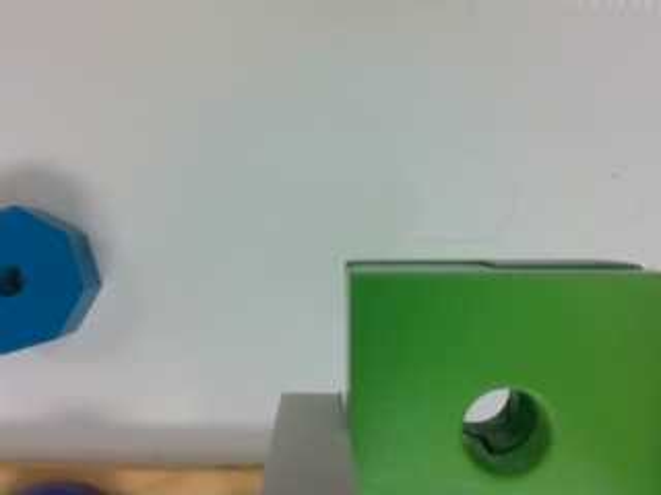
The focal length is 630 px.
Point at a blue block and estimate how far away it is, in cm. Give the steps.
Location: (40, 279)
Opposite edges: (50, 215), (50, 339)
Span in pixels = 339 - 215 = 124 px
Physical span ≈ 6.4 cm
Depth = focal length × physical span / span in pixels = 630 × 6.4 / 124 = 32.5 cm
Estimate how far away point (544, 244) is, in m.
0.354
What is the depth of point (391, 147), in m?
0.350
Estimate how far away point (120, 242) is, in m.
0.347
